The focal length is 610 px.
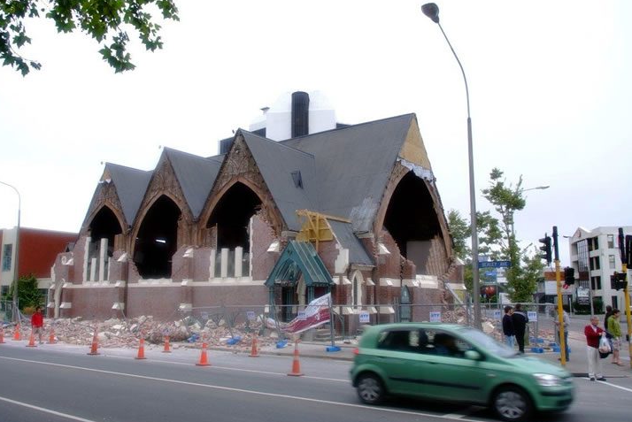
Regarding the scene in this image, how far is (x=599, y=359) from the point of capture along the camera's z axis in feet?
49.6

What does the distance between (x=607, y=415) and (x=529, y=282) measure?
2501 cm

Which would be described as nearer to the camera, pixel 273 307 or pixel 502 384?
pixel 502 384

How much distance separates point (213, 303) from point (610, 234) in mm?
62023

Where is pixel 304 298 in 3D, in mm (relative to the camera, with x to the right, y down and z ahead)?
(-565, 4128, 28505)

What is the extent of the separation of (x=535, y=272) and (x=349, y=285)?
41.8 feet

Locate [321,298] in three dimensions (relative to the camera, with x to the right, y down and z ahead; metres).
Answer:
(0.23, 3.54, 24.47)

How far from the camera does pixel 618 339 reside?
18.5m

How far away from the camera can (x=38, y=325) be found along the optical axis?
82.6ft

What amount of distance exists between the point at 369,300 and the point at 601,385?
15.7m

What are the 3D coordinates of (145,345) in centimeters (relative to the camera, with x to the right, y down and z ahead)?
(-729, 575, 2570)

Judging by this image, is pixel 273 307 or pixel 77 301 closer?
pixel 273 307

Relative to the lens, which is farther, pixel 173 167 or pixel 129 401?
pixel 173 167

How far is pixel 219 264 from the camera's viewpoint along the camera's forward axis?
3344 cm

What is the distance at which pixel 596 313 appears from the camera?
75924 mm

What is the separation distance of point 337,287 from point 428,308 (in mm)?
9657

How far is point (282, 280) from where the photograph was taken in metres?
27.9

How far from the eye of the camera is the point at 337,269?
90.2 ft

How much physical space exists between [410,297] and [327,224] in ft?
29.0

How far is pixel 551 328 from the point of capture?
3142 cm

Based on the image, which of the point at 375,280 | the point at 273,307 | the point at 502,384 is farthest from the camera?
the point at 375,280

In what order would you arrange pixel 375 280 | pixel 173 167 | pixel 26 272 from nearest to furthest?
pixel 375 280
pixel 173 167
pixel 26 272

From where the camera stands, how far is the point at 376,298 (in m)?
30.1
